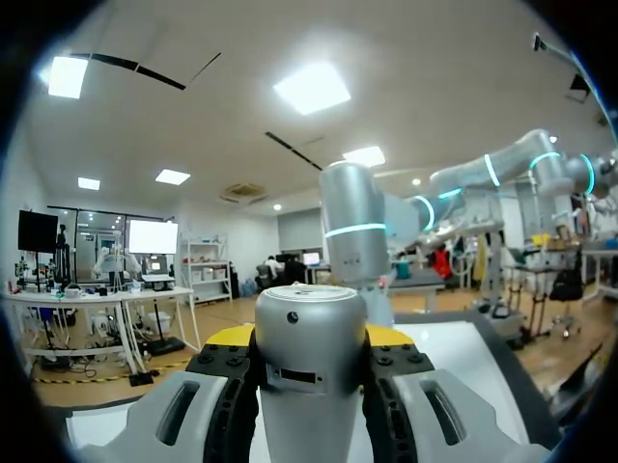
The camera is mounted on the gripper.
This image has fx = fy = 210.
Operator: What depth would a depth sensor at the camera report for the spot at (177, 153)?
A: 7.8 meters B: 4.3 meters C: 14.0 meters D: 2.4 meters
Robot: D: 2.4 meters
Operator: Checking: how far is the spot at (341, 173) from my camera right now?
A: 0.5 meters B: 0.3 meters
Robot: B: 0.3 meters
Operator: In this picture, how far from the camera is the spot at (348, 197)? Roughly is fine.
Robot: 0.3 meters
Operator: Let me know the depth of the spot at (271, 123).
A: 1.1 meters B: 2.2 meters
Robot: B: 2.2 meters
Operator: How far is it from the spot at (461, 223) over to the spot at (369, 135)?
A: 11.8 meters B: 1.9 meters C: 3.5 meters D: 6.4 meters
Robot: B: 1.9 meters
Operator: Compare the spot at (175, 320) with the spot at (461, 223): which one is closer to the camera?
A: the spot at (175, 320) B: the spot at (461, 223)
Robot: B: the spot at (461, 223)
Operator: Distance from camera to the spot at (369, 135): does it exceed 1.1 meters?
A: Yes B: No
Robot: A: Yes
